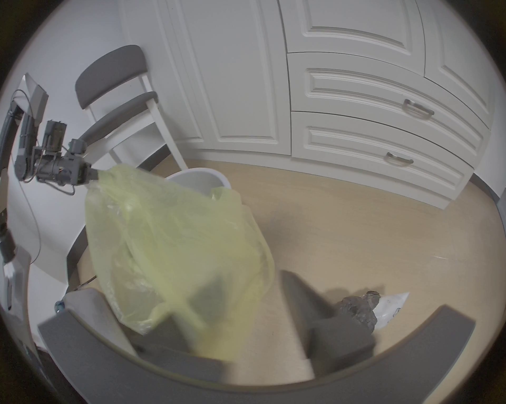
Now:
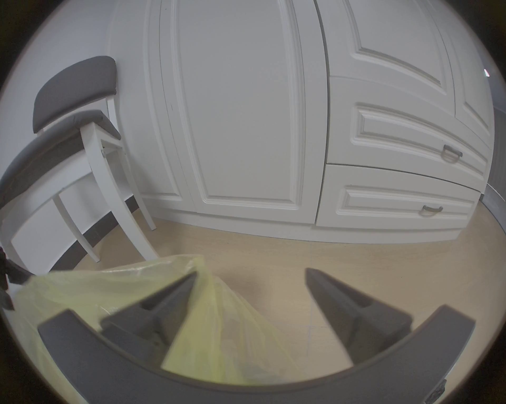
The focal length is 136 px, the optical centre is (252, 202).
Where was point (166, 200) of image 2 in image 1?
[193, 142]
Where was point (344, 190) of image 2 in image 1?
[307, 130]
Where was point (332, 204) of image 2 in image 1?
[301, 140]
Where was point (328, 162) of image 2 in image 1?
[292, 110]
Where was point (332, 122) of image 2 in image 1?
[291, 83]
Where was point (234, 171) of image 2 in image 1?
[236, 118]
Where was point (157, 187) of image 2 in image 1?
[186, 134]
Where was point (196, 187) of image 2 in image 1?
[213, 131]
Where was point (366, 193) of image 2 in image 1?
[325, 133]
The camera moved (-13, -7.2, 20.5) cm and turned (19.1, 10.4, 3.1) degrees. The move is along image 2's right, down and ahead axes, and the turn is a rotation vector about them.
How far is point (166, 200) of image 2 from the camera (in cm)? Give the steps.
In image 1: (193, 142)
Lens distortion: too large to triangulate
Depth ~ 49.5 cm
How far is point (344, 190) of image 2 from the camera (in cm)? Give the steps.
In image 1: (307, 130)
Lens distortion: too large to triangulate
Depth ~ 29.6 cm
